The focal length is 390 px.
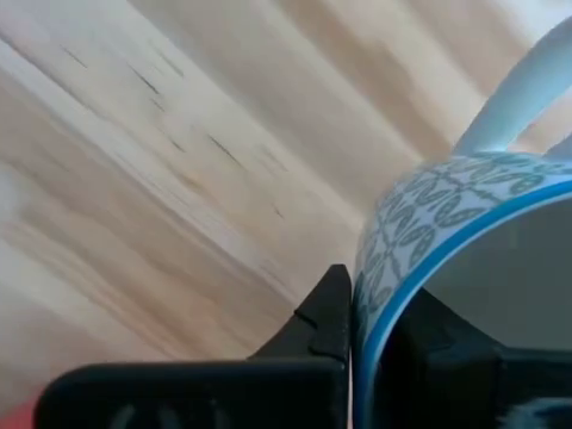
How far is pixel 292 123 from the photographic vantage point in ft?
0.609

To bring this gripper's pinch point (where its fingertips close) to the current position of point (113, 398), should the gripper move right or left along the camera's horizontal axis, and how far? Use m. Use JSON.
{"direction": "left", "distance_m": 0.038}

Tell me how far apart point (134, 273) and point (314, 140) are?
10.9 centimetres

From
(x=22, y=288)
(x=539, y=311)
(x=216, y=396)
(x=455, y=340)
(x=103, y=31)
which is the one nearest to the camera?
(x=216, y=396)

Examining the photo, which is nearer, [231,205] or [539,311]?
[539,311]

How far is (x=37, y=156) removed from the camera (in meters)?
0.180

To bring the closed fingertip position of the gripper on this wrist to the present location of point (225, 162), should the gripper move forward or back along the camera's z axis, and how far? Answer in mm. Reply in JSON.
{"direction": "forward", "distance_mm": 80}

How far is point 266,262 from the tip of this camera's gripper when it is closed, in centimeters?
9.8

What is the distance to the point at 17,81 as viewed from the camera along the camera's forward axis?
173 millimetres

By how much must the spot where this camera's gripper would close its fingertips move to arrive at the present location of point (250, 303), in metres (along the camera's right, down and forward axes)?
(-0.039, 0.028, 0.097)

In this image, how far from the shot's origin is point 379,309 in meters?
0.070

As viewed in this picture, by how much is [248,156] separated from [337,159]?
0.044 metres

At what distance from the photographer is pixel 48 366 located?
0.203 metres

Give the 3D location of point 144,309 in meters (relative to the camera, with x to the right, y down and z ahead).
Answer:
(-0.070, 0.047, 0.201)

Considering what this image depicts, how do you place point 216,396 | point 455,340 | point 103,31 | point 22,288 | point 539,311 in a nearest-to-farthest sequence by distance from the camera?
point 216,396 < point 455,340 < point 539,311 < point 103,31 < point 22,288

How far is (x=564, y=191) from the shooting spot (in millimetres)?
62

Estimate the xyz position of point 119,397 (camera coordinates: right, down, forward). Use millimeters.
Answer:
(-15, 17, 37)

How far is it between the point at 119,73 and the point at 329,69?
0.305 ft

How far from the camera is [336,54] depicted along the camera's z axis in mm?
180

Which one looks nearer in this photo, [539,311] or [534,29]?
[539,311]

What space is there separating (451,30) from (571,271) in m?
0.131

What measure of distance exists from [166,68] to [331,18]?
3.07 inches

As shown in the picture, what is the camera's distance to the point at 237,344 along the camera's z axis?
0.687ft

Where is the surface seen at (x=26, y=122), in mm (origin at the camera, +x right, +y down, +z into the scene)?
(-110, -40, 177)

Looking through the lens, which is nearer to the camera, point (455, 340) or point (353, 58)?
point (455, 340)

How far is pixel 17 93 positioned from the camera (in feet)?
0.571

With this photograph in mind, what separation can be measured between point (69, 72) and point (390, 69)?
14.3cm
